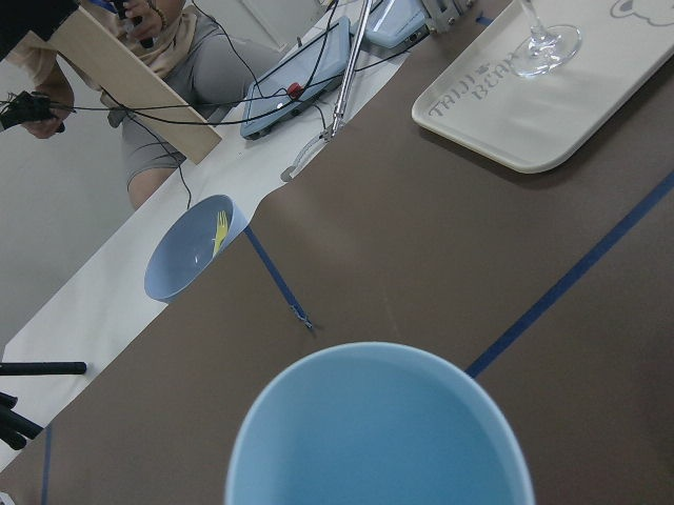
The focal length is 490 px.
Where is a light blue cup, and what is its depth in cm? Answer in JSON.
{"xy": [183, 253], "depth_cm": 82.8}
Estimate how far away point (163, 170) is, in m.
1.33
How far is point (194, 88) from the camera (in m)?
1.44
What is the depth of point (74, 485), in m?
0.58
